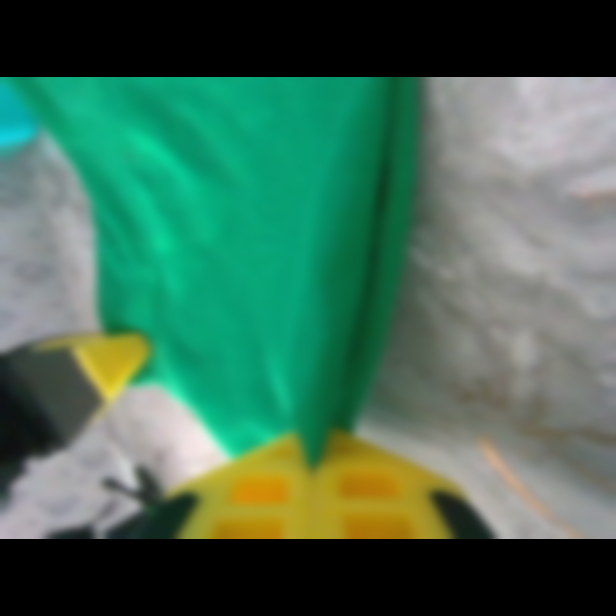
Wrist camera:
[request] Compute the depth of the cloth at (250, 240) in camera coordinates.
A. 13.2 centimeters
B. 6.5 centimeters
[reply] A
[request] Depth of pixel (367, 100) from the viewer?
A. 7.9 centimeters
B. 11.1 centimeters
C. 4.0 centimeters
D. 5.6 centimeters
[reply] A
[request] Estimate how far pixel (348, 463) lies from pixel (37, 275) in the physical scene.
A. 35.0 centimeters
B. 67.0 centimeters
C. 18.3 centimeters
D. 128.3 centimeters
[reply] B
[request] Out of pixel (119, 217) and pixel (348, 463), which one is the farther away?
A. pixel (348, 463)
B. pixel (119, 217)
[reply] B
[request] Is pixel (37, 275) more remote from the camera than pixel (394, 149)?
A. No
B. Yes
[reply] B
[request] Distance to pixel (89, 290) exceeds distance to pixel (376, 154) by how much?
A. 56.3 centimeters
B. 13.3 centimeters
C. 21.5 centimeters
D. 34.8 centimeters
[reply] D
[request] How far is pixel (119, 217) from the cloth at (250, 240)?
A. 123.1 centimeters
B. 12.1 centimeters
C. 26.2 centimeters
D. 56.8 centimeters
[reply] B
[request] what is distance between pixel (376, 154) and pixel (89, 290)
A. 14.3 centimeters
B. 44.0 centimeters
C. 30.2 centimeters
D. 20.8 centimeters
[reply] B
